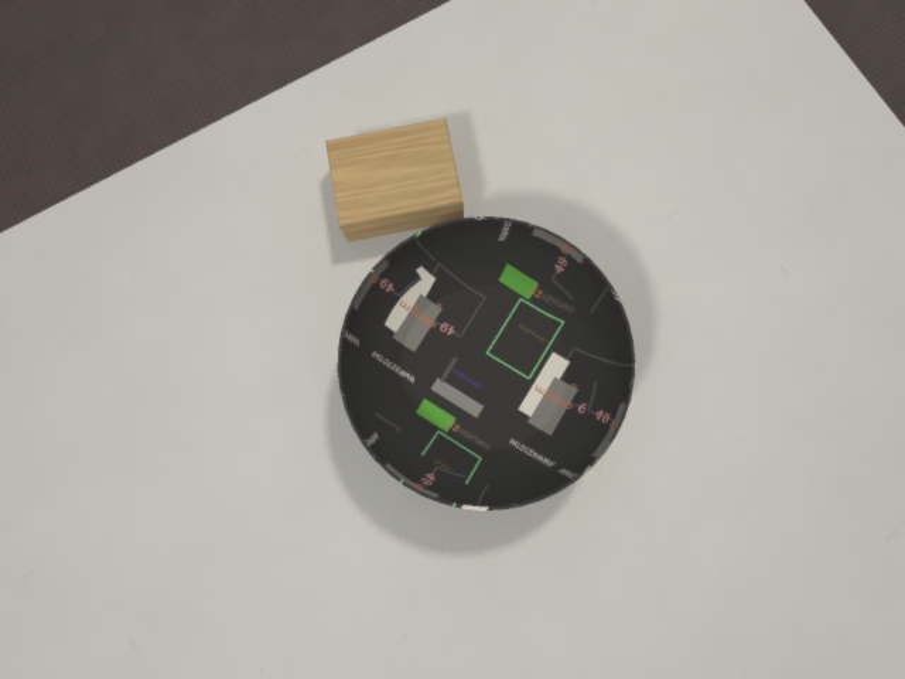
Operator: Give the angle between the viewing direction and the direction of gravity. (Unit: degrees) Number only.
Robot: 11
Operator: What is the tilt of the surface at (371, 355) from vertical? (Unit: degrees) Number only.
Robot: 42
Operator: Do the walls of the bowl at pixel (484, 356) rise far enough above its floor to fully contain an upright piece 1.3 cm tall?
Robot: yes
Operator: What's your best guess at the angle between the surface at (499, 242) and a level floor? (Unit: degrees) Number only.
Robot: 56
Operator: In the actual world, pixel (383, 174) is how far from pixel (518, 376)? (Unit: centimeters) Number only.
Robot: 11.1
